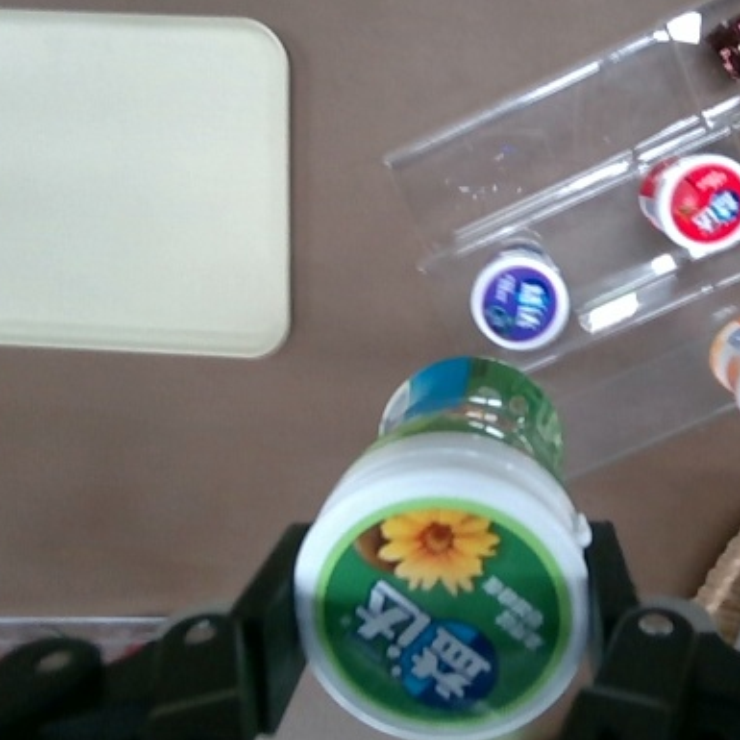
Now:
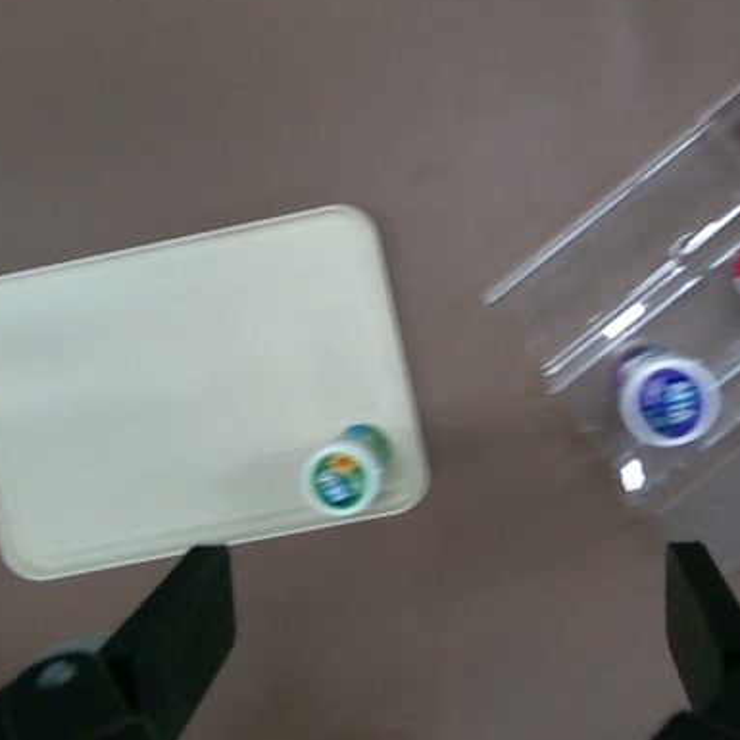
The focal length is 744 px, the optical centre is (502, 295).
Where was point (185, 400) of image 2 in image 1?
[54, 190]
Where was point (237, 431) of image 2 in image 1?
[102, 235]
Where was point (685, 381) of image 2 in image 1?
[541, 286]
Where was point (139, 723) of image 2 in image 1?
on the gripper
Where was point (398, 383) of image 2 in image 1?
[278, 226]
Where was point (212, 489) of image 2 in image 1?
[66, 287]
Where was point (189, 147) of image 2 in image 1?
out of view
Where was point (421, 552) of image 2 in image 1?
[267, 402]
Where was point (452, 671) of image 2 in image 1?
[274, 523]
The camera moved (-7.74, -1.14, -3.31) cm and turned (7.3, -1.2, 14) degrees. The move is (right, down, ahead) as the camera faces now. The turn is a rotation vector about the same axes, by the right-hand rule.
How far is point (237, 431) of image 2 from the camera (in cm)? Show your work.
Match in image 1: (102, 235)
Lens distortion: small
Corrected for the turn = (102, 235) rotated by (-7.3, 1.2, -14) degrees = (128, 425)
Parallax in x = 128 − 237 = -109 px
Pixels from centre = 128 − 502 = -374 px
Depth = (focal length × move right − pixels from centre × move ahead) ÷ parallax = (744 × (-7.74) − (-374) × (-3.31)) ÷ (-109) = (-5758.56 − 1237.94) ÷ (-109) = -6996.5 ÷ (-109) = 64.2 cm
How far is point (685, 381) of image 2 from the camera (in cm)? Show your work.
Match in image 1: (541, 286)
Lens distortion: small
Corrected for the turn = (541, 286) rotated by (-7.3, 1.2, -14) degrees = (565, 369)
Parallax in x = 565 − 685 = -120 px
Pixels from centre = 565 − 502 = 63 px
Depth = (focal length × move right − pixels from centre × move ahead) ÷ parallax = (744 × (-7.74) − 63 × (-3.31)) ÷ (-120) = (-5758.56 − (-208.53)) ÷ (-120) = -5550.03 ÷ (-120) = 46.3 cm
